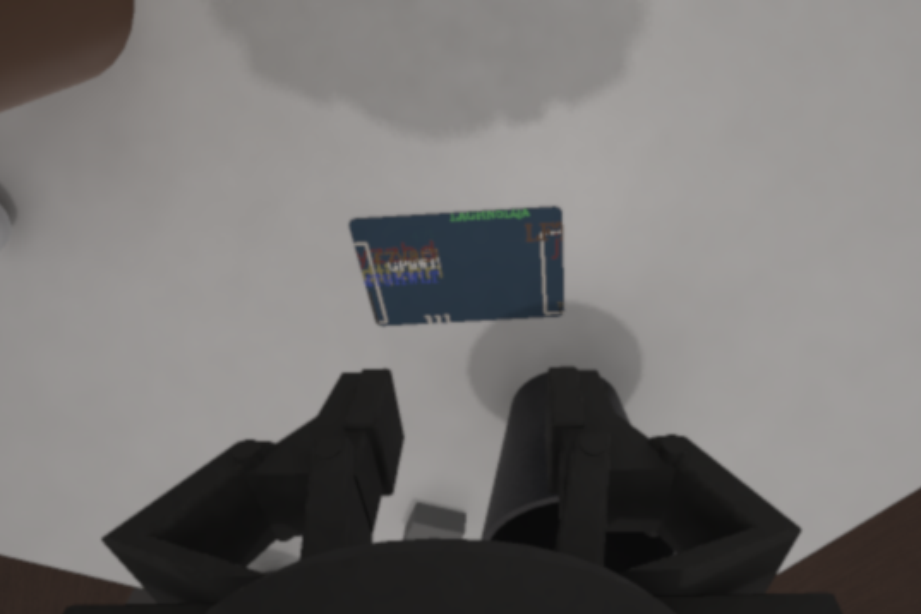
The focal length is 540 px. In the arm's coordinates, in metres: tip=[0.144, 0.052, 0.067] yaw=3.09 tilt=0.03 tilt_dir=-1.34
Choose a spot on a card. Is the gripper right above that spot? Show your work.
Card: pixel (462, 264)
Going straight down, the gripper lands at: (491, 207)
Error right in the image ≈ -0.013 m
Error up in the image ≈ -0.026 m
Image right, in the arm's axes = (cos(yaw), sin(yaw)) = (cos(3.09), sin(3.09)) = (-0.999, 0.052)
Image up, in the arm's axes = (-sin(yaw), cos(yaw)) = (-0.052, -0.999)
Move = error right × image right + error up × image up = -0.013 × (-0.999, 0.052) + (-0.026) × (-0.052, -0.999) = (0.014, 0.025) m
Goal = tip + move = (0.144, 0.052) + (0.014, 0.025) = (0.158, 0.077) m
Length of the move = √(0.014² + 0.025²) = 0.029 m
Lined up (within 0.02 m)? 0.029 ≥ 0.02, so no
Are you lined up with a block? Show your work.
Block: pixel (434, 523)
Going straight down, the gripper lands at: (491, 207)
Error right in the image ≈ -0.040 m
Error up in the image ≈ -0.197 m
Image right, in the arm's axes = (cos(yaw), sin(yaw)) = (cos(3.09), sin(3.09)) = (-0.999, 0.052)
Image up, in the arm's axes = (-sin(yaw), cos(yaw)) = (-0.052, -0.999)
Move = error right × image right + error up × image up = -0.040 × (-0.999, 0.052) + (-0.197) × (-0.052, -0.999) = (0.050, 0.195) m
Goal = tip + move = (0.144, 0.052) + (0.050, 0.195) = (0.194, 0.247) m
Length of the move = √(0.050² + 0.195²) = 0.201 m
Lined up (within 0.02 m)? 0.201 ≥ 0.02, so no
